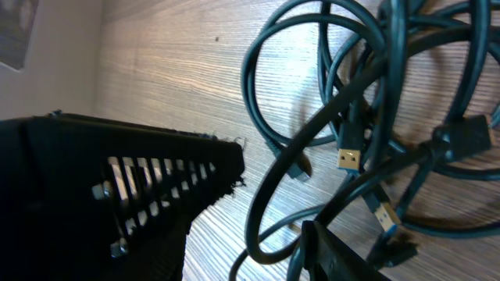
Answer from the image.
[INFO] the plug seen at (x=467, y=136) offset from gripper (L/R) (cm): 10 to the right
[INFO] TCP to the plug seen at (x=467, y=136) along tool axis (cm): 4
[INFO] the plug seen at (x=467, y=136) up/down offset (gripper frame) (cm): 2 up
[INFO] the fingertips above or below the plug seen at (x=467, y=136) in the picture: below
